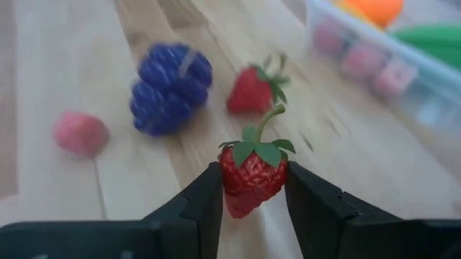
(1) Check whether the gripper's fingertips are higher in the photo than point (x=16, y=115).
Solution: no
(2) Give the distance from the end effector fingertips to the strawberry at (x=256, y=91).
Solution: 7.2 centimetres
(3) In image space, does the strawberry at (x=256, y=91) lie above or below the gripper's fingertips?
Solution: above
